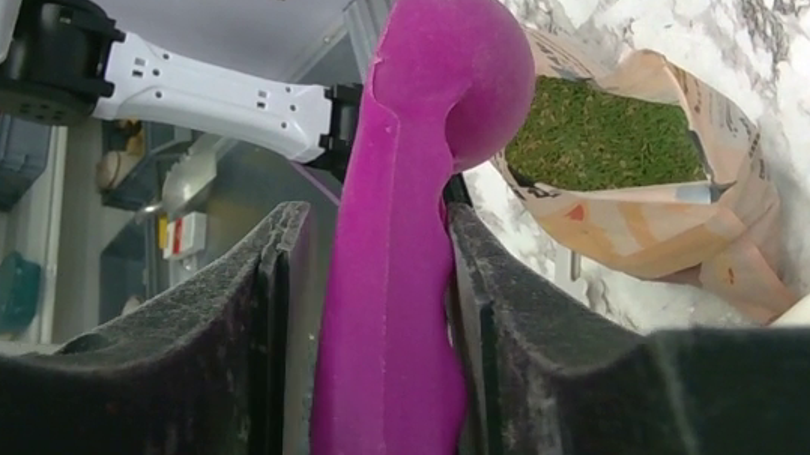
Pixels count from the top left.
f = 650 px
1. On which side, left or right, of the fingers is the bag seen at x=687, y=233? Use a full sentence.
The bag lies to the gripper's right.
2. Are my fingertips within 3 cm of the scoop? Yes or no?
no
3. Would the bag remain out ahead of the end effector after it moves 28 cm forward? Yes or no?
no
